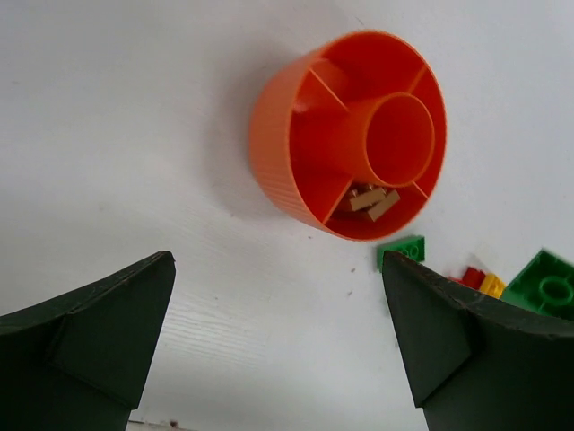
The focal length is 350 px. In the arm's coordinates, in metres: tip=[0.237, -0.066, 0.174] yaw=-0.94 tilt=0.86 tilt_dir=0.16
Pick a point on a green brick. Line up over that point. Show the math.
Green brick: pixel (411, 246)
Spot straight below the gripper: (190, 213)
Error right in the picture ~ 0.249 m
Error up in the picture ~ -0.056 m
Picture right, in the arm's axes = (cos(yaw), sin(yaw)) = (cos(-0.94), sin(-0.94)) = (0.590, -0.808)
Picture up, in the arm's axes = (-sin(yaw), cos(yaw)) = (0.808, 0.590)
Move = error right * picture right + error up * picture up = 0.249 * (0.590, -0.808) + (-0.056) * (0.808, 0.590) = (0.102, -0.234) m
New position = tip + move = (0.237, -0.066) + (0.102, -0.234) = (0.339, -0.300) m
Distance to move = sqrt(0.102**2 + (-0.234)**2) = 0.255 m
Lined up already (within 0.02 m)? 0.255 >= 0.02, so no
